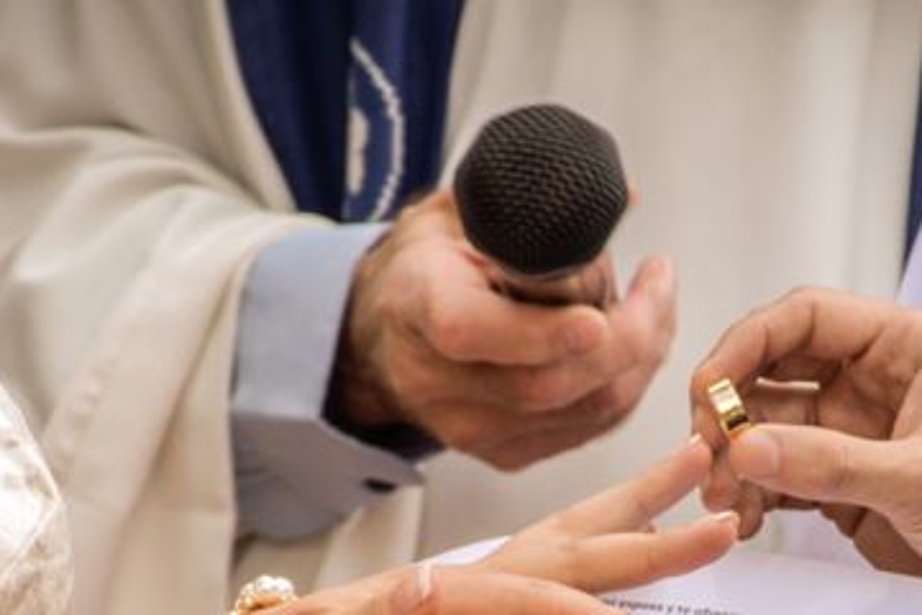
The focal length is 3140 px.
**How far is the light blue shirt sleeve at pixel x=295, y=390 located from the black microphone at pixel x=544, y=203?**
~0.22 m

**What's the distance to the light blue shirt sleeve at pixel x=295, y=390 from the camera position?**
That's 1.16 m.

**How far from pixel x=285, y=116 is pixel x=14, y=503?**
About 0.44 m apart.

